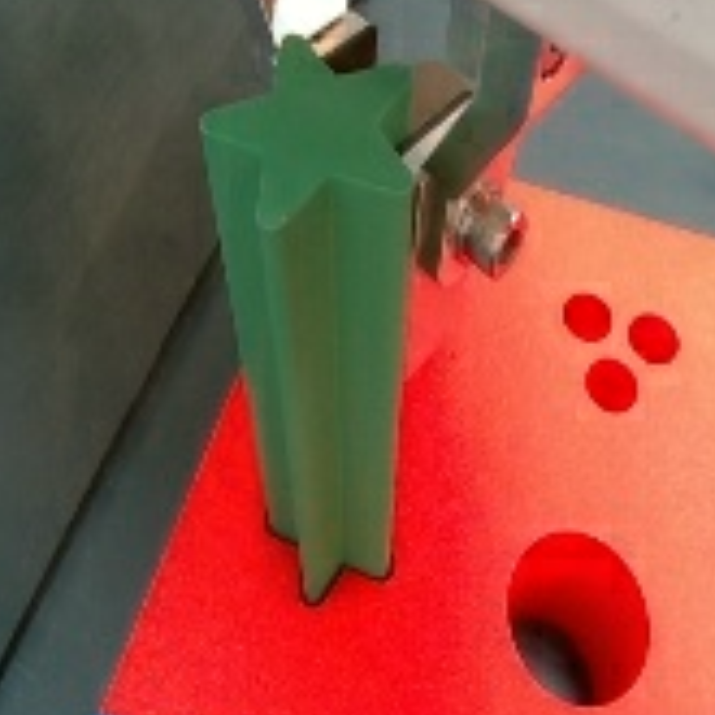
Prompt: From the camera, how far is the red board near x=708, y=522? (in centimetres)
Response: The camera is 18.6 cm from the red board near x=708, y=522.

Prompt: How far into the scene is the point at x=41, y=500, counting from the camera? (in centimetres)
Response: 22.9 cm or so.

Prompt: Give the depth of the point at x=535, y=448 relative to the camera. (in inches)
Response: 7.8 in from the camera.

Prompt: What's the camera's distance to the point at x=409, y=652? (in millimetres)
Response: The depth is 170 mm.

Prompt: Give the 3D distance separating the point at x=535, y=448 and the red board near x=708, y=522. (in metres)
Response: Roughly 0.048 m in a straight line.

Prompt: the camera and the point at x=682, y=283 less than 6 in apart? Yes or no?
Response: no

